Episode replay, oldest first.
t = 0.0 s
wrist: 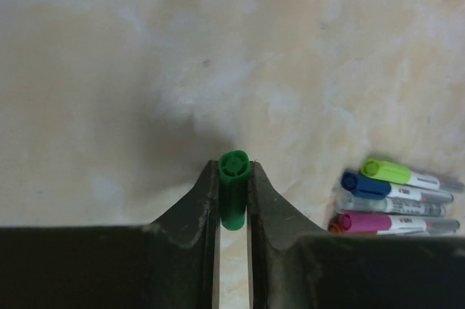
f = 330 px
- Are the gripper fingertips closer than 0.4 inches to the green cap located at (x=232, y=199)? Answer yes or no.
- No.
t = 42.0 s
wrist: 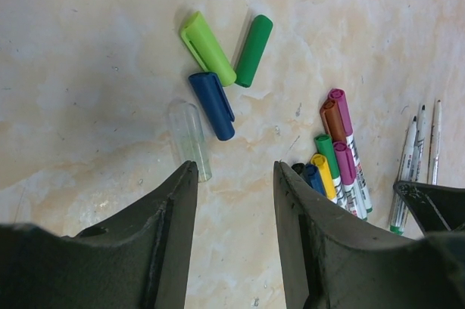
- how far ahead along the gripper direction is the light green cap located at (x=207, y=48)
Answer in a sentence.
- The gripper's remaining advance to be level with the light green cap located at (x=207, y=48) is 2.3 inches.
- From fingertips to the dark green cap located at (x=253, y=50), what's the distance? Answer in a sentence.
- Measured at the fingertips, my distance to the dark green cap located at (x=253, y=50) is 3.0 inches.
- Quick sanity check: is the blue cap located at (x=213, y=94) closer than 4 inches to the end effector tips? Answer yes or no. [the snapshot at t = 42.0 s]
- Yes.
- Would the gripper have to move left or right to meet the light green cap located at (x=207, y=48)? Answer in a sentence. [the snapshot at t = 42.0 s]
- With respect to the fingers, the light green cap located at (x=207, y=48) is located on the left.
